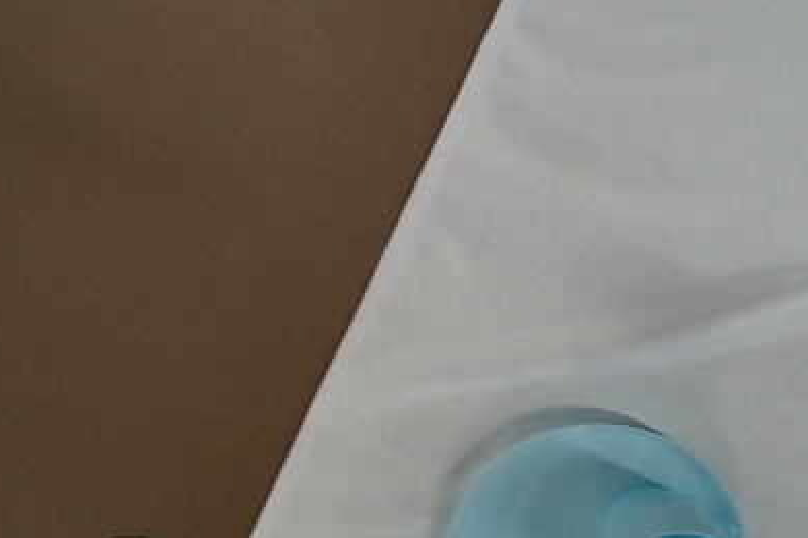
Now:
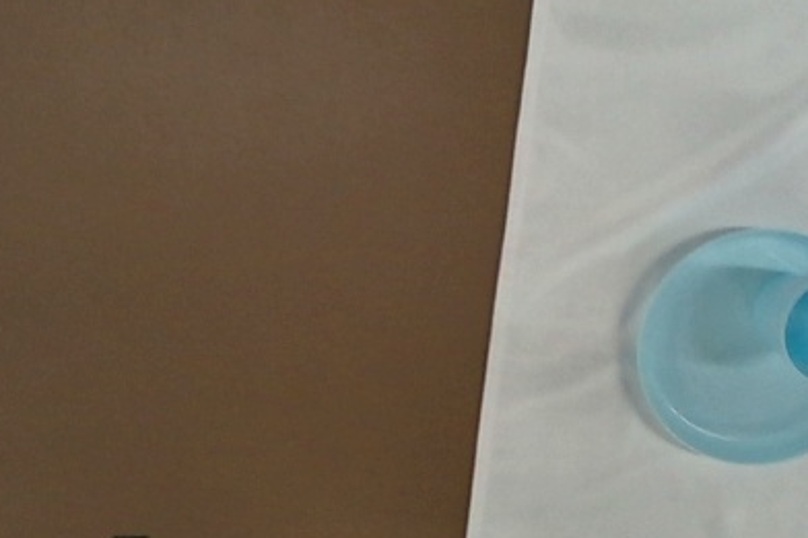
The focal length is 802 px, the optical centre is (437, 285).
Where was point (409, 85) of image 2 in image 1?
[292, 117]
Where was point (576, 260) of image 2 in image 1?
[422, 387]
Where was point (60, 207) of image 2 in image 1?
out of view
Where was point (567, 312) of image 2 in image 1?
[393, 441]
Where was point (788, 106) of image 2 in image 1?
[725, 297]
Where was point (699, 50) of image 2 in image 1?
[645, 197]
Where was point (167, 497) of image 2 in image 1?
out of view
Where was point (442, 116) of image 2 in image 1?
[319, 166]
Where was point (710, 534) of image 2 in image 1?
out of view
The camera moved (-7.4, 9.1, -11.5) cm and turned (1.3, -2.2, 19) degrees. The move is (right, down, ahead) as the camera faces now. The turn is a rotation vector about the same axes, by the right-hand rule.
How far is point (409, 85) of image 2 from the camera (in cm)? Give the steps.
In image 1: (292, 117)
Lens distortion: small
Corrected for the turn = (292, 117) rotated by (-1.3, 2.2, -19) degrees = (280, 187)
Shift in x = 280 - 409 = -129 px
Pixels from centre = 280 - 437 = -157 px
Depth = (focal length × move right - pixels from centre × move ahead) / shift = (802 × (-7.4) - (-157) × (-11.5)) / (-129) = (-5934.8 - 1805.5) / (-129) = -7740.3 / (-129) = 60.0 cm
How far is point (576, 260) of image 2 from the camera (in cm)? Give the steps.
In image 1: (422, 387)
Lens distortion: small
Corrected for the turn = (422, 387) rotated by (-1.3, 2.2, -19) degrees = (489, 400)
Shift in y = 400 - 260 = 140 px
Pixels from centre = 400 - 285 = 115 px
Depth = (focal length × move down - pixels from centre × move ahead) / shift = (802 × 9.1 - 115 × (-11.5)) / 140 = (7298.2 - (-1322.5)) / 140 = 8620.7 / 140 = 61.6 cm
